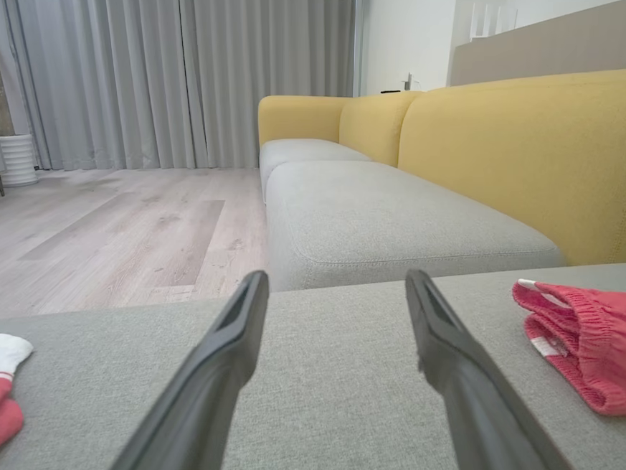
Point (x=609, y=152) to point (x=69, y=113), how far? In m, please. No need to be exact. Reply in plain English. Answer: I get 3.9 m.
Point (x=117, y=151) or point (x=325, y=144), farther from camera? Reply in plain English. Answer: Point (x=117, y=151), by depth.
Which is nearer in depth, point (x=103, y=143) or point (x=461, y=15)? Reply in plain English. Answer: Point (x=461, y=15) is closer.
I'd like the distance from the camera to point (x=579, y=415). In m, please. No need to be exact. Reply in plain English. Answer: 0.2 m or so.
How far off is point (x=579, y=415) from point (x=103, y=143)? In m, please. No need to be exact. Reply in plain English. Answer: They're about 3.9 m apart.
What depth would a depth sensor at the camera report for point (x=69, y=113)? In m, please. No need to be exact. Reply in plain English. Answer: It's 3.2 m away.
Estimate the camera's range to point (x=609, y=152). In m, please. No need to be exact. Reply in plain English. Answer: The depth is 0.6 m.
